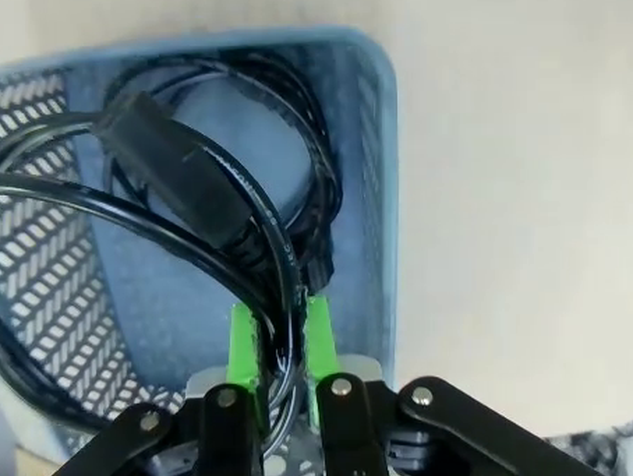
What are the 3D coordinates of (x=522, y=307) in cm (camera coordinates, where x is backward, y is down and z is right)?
(-37.3, 5.6, 16.1)

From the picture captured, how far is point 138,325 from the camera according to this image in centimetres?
39.8

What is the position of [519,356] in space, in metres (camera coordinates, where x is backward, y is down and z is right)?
(-0.395, 0.101, 0.171)

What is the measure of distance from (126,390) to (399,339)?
23.6 cm

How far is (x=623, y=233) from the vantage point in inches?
13.36

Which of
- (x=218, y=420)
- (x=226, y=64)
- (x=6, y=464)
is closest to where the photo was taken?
(x=218, y=420)

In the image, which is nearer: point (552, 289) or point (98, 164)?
point (98, 164)

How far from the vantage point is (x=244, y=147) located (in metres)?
0.325

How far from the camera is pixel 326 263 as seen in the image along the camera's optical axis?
1.143 ft

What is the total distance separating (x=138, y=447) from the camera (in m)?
0.094

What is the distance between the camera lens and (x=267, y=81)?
282 mm

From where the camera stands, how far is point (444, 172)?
327 mm

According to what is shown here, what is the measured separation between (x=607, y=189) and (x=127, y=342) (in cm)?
40.1

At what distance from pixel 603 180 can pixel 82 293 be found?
0.386 metres

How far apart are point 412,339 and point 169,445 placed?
12.39 inches

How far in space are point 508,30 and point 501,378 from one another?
282 mm

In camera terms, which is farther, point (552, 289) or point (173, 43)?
point (552, 289)

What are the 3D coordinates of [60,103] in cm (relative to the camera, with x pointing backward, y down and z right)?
(-30.8, -9.1, -17.5)

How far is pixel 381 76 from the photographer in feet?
0.585

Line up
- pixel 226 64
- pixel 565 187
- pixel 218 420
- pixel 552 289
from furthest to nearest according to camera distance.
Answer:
pixel 552 289 > pixel 565 187 > pixel 226 64 > pixel 218 420

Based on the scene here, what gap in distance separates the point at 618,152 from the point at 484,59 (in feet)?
0.402

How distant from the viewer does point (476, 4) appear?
276 mm
